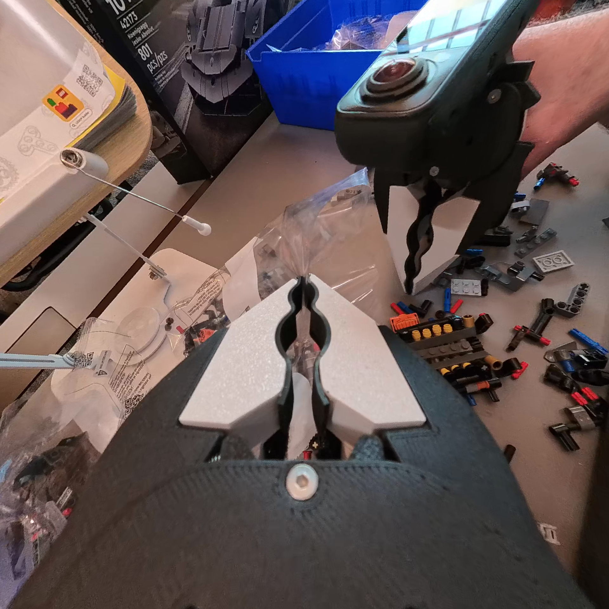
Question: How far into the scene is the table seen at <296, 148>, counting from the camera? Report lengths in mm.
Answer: About 406 mm.

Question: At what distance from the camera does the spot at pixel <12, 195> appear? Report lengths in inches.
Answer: The depth is 5.9 in.

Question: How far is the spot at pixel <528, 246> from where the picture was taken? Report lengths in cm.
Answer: Depth: 23.6 cm.

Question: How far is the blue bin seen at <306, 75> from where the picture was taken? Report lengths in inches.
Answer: Looks like 13.4 in.

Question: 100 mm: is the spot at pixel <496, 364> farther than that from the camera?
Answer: yes

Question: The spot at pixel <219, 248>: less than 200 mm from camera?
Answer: no

